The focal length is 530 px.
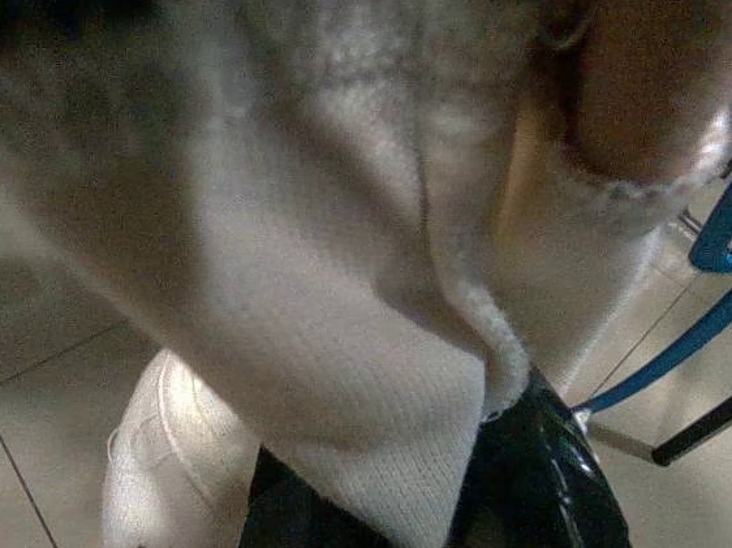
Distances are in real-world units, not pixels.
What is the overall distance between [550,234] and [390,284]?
19 mm

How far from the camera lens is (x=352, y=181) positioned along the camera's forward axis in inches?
2.14

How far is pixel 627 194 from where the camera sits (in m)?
0.055

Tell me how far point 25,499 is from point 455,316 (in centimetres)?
83.5

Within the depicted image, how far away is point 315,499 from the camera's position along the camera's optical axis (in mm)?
57

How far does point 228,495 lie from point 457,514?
0.061 metres

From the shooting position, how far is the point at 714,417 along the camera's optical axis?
0.762m

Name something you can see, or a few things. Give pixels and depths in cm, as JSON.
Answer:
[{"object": "white knit", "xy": [332, 305], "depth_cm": 5.4}]

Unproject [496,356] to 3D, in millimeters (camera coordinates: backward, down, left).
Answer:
(-61, 9, -15)

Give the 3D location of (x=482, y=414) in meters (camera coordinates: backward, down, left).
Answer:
(-0.063, 0.017, -0.014)

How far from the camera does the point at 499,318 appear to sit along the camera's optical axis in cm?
6.1

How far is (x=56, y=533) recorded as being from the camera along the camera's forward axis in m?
0.673

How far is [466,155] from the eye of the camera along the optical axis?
55mm

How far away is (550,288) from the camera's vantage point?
6.3cm
